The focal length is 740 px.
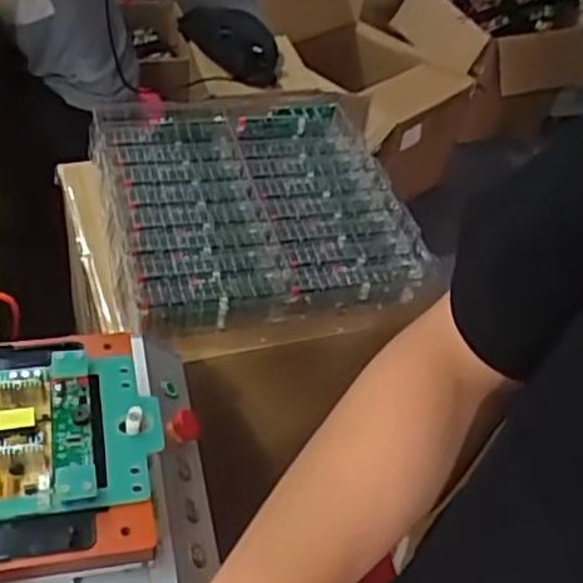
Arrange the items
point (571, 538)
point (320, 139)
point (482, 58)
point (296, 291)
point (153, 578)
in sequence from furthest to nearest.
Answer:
point (482, 58) → point (320, 139) → point (296, 291) → point (153, 578) → point (571, 538)

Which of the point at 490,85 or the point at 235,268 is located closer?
the point at 235,268

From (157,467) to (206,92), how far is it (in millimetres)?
1094

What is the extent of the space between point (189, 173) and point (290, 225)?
158mm

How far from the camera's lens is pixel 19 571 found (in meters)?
0.477

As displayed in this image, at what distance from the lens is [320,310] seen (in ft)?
2.900

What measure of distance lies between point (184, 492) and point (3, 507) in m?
0.170

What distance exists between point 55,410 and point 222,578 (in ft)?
0.761

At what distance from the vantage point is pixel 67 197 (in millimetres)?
1021

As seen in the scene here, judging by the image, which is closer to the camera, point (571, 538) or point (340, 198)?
point (571, 538)

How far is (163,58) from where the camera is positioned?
2011 millimetres

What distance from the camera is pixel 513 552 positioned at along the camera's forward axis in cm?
50.3

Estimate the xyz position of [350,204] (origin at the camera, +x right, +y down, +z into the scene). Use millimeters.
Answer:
(76, -112, 978)

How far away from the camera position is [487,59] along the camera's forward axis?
228.8 cm

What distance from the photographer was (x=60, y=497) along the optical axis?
498mm

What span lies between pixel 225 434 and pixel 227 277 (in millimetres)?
198

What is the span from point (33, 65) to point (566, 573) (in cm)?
138.5

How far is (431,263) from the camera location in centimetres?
91.4

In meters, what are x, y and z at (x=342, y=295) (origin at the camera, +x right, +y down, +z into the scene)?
(0.060, 0.005, 0.882)

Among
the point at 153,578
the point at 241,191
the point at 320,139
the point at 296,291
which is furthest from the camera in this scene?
the point at 320,139

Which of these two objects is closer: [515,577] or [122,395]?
[515,577]

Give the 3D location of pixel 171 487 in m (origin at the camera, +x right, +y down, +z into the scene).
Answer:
(-0.103, 0.166, 0.620)

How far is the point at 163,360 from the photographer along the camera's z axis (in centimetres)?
73.2
